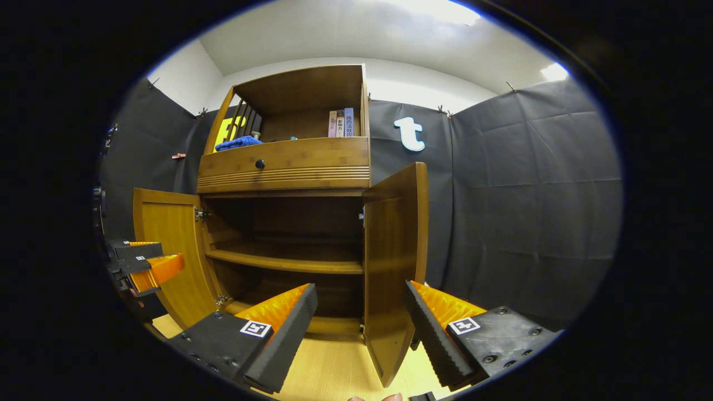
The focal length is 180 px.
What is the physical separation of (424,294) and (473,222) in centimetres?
67.9

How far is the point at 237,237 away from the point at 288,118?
43.3 cm

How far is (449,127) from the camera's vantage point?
741 mm

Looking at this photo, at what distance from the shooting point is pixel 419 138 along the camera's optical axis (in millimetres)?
704

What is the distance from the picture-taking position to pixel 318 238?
52.7 cm

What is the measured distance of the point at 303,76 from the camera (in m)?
0.308

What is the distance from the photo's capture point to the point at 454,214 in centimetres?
72.9

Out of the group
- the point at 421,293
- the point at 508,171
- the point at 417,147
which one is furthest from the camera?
the point at 417,147

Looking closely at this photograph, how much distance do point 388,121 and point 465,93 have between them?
74.1 centimetres

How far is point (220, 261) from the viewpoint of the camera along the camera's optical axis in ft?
1.123

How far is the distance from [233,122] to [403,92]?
805mm

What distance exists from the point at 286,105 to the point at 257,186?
13.38 inches

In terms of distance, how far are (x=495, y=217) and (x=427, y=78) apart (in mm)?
983

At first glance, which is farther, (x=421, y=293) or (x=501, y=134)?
(x=501, y=134)

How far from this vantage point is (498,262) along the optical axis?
47.2 centimetres

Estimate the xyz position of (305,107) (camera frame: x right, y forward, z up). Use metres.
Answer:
(-0.158, 0.449, 0.333)

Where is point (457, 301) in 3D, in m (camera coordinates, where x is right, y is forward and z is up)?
(0.062, 0.083, -0.068)

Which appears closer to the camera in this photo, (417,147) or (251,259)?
(251,259)

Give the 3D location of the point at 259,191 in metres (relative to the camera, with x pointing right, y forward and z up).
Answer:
(-0.169, 0.274, 0.025)

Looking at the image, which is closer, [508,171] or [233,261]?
[233,261]

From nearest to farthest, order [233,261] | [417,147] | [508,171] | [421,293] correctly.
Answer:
[421,293] < [233,261] < [508,171] < [417,147]

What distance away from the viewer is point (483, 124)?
0.548 metres

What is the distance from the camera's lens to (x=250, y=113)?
1.273 ft
